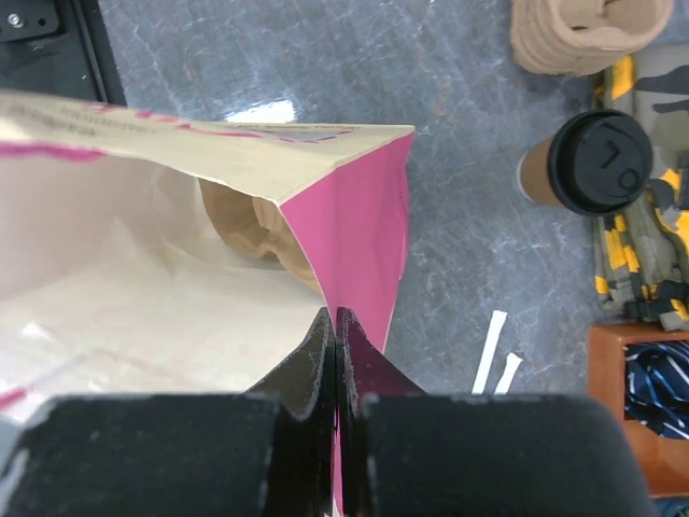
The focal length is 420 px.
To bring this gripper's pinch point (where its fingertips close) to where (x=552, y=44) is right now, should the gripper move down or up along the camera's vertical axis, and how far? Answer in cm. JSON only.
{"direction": "up", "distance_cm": 19.7}

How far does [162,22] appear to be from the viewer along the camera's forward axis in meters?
0.400

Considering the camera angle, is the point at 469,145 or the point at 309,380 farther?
the point at 469,145

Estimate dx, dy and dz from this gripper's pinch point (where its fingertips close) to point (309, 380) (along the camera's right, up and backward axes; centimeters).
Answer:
(-0.5, -0.3, 6.5)

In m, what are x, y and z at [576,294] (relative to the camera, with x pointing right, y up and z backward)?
(0.256, -0.038, -0.457)

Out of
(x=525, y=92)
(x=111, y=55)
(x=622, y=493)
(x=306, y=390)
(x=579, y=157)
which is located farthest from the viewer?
(x=525, y=92)

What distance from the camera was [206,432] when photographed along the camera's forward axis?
3.2 cm

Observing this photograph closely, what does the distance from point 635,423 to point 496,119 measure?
0.376 m

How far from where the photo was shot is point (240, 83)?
1.346ft

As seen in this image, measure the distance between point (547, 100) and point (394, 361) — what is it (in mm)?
316

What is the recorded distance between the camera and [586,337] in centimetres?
46.3

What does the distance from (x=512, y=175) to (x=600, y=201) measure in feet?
0.365

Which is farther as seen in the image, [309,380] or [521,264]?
[521,264]

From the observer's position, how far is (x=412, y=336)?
44.8 cm

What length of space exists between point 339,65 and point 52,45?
27.2cm

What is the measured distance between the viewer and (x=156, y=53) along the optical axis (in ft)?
1.318

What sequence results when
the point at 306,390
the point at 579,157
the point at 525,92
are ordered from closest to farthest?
the point at 306,390, the point at 579,157, the point at 525,92

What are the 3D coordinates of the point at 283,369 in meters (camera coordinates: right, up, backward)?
(-0.013, -0.024, -0.091)

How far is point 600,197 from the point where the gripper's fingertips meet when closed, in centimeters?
29.4

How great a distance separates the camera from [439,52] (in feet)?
1.383

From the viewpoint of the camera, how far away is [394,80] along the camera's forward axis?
42.1 cm

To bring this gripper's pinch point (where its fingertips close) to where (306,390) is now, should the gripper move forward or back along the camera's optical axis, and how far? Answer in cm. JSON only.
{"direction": "back", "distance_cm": 7.0}

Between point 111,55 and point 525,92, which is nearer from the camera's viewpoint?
point 111,55

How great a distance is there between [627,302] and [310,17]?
0.431 meters

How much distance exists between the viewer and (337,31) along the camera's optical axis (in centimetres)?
41.2

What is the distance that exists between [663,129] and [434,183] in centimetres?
22.5

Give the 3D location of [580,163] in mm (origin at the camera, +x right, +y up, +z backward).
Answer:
(191, 77, -335)
